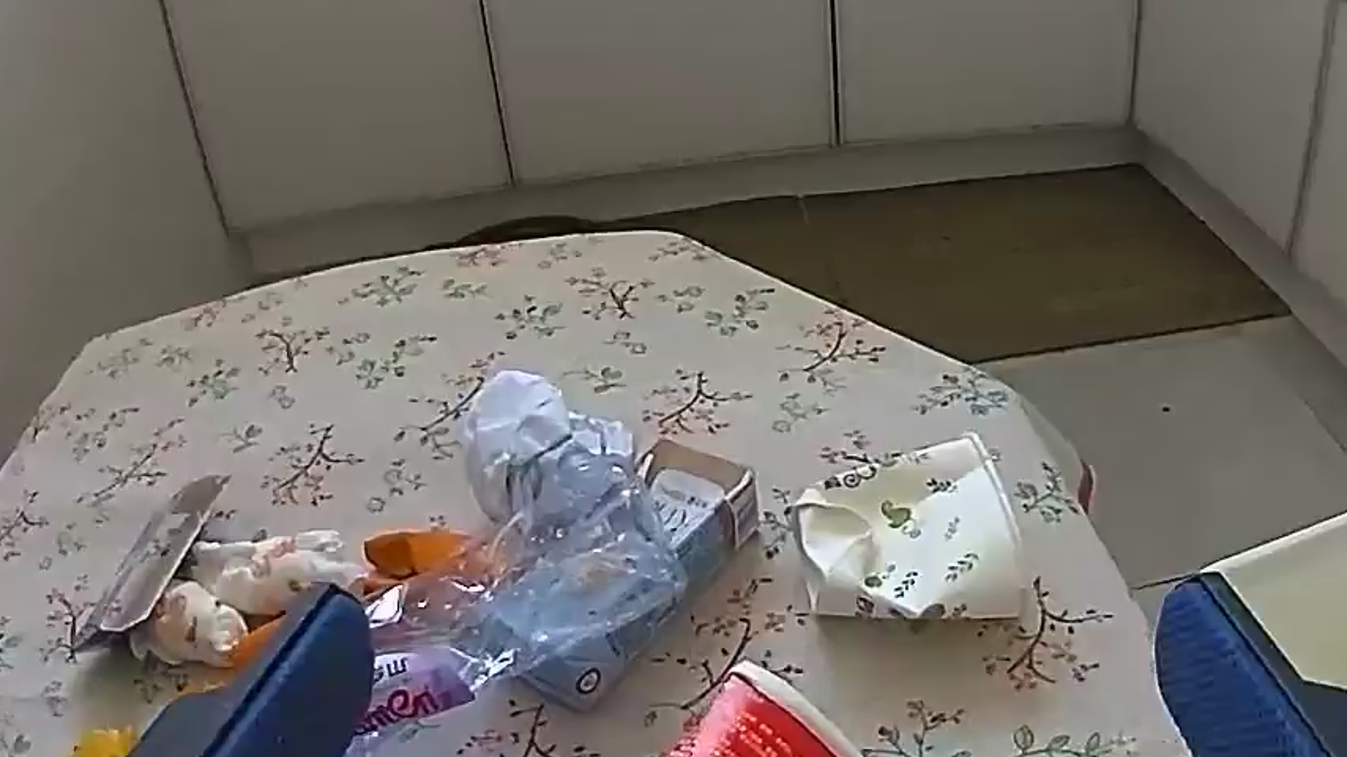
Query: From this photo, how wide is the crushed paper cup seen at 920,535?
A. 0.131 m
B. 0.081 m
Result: B. 0.081 m
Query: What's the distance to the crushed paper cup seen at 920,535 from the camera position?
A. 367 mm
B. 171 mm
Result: A. 367 mm
